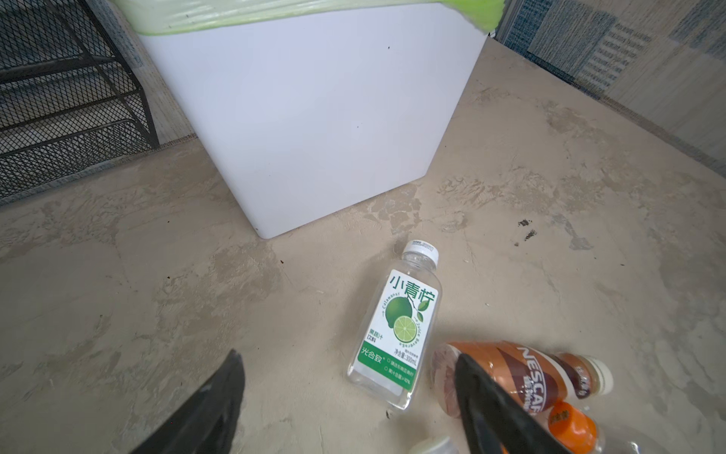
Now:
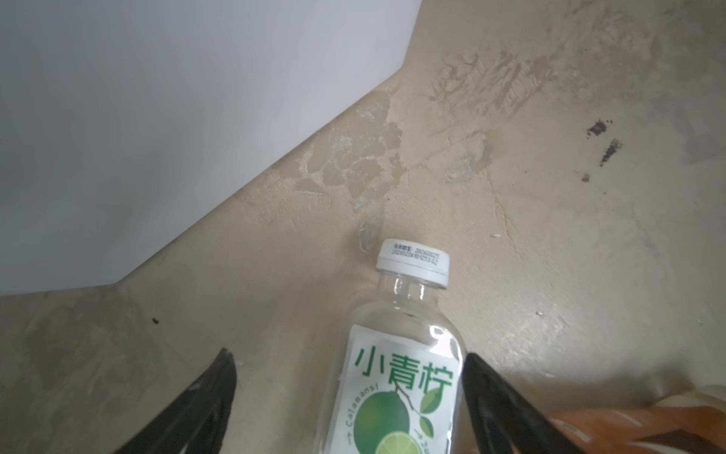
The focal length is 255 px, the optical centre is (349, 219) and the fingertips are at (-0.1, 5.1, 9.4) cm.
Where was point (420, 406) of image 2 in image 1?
[418, 307]
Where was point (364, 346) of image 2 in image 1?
[395, 275]
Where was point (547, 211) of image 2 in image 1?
[494, 255]
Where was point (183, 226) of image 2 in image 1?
[309, 220]
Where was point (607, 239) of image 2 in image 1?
[527, 276]
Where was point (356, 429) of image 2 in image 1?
[386, 310]
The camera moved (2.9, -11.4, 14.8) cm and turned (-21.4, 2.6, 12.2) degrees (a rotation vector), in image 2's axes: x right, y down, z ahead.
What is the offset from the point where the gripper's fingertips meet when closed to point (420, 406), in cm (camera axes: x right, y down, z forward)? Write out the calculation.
Same point in image 1: (418, 307)
Lens distortion: small
Corrected for the turn = (418, 307) rotated by (21.4, -2.6, -12.2) degrees = (409, 195)
Shift in y = 195 − 406 = -211 px
Pixels from centre = 195 − 219 = -24 px
Depth = (focal length × move down − pixels from centre × move ahead) ÷ shift = (255 × (-11.4) − (-24) × 14.8) ÷ (-211) = (-2907 − (-355.2)) ÷ (-211) = -2551.8 ÷ (-211) = 12.1 cm
Right of the camera ≈ 3.4 cm
Down from the camera ≈ 8.3 cm
From the fingertips = (right, down, depth) − fingertips = (3.4, 8.3, 12.1) − (-0.1, 5.1, 9.4) = (3.5, 3.2, 2.7) cm
If I closed now, would that point be between the fingertips? no
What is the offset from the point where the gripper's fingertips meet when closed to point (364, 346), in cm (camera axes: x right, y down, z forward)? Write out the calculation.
Same point in image 1: (395, 275)
Lens distortion: small
Corrected for the turn = (395, 275) rotated by (21.4, -2.6, -12.2) degrees = (383, 170)
Shift in y = 170 − 346 = -176 px
Pixels from centre = 170 − 219 = -49 px
Depth = (focal length × move down − pixels from centre × move ahead) ÷ shift = (255 × (-11.4) − (-49) × 14.8) ÷ (-176) = (-2907 − (-725.2)) ÷ (-176) = -2181.8 ÷ (-176) = 12.4 cm
Right of the camera ≈ 0.8 cm
Down from the camera ≈ 5.8 cm
From the fingertips = (right, down, depth) − fingertips = (0.8, 5.8, 12.4) − (-0.1, 5.1, 9.4) = (0.9, 0.7, 3.0) cm
If I closed now, would that point be between the fingertips? no
